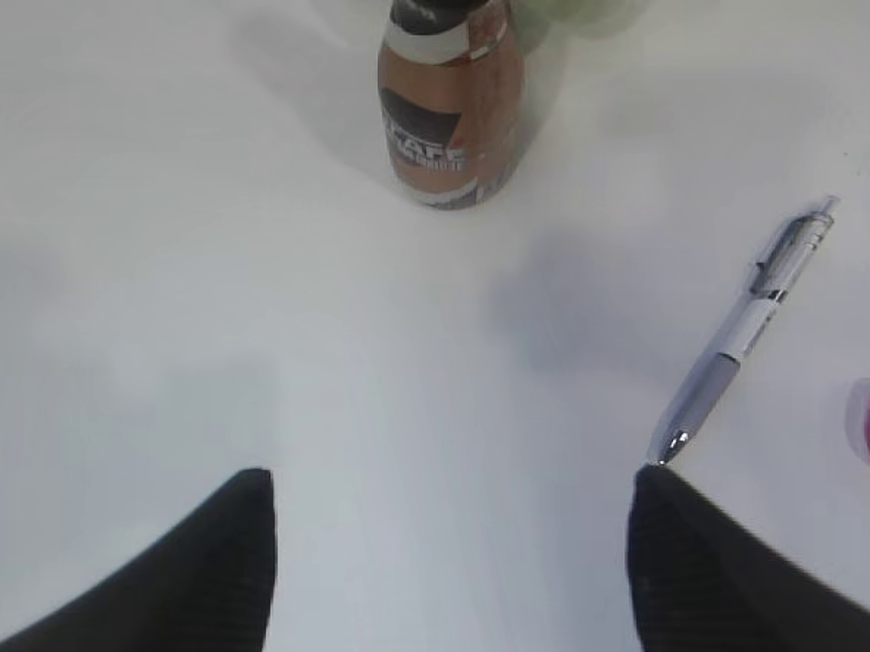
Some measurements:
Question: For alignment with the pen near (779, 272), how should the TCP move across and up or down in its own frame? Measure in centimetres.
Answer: 15.0 centimetres to the right / 2.1 centimetres down

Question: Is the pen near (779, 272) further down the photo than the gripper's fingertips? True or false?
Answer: false

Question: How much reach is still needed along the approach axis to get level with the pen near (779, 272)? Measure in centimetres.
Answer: 21.5 centimetres

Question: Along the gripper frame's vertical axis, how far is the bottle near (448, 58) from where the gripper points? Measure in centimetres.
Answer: 7.0 centimetres up

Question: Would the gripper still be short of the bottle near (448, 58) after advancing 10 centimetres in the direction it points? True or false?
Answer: true

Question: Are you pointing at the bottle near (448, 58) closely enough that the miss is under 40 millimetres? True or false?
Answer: false

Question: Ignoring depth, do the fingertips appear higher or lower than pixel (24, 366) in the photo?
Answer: lower

